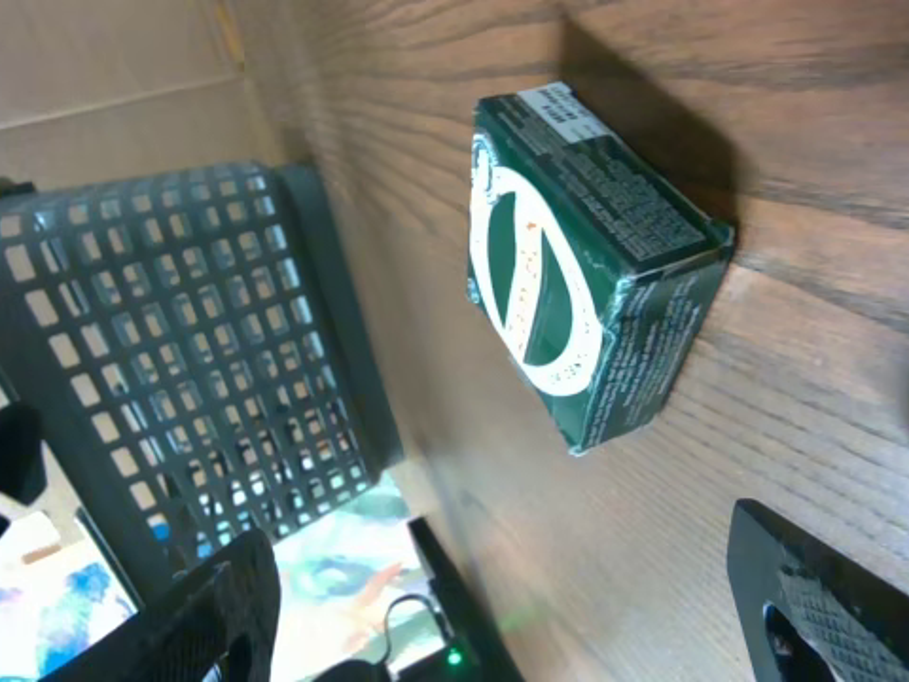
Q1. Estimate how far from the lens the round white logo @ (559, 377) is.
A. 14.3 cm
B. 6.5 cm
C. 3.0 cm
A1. A

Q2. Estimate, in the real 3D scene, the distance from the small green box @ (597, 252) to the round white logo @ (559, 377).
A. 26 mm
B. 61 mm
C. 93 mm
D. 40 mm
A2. D

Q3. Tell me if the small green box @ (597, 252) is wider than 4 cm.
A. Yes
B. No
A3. A

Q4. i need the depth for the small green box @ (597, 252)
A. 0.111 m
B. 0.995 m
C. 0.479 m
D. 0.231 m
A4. A

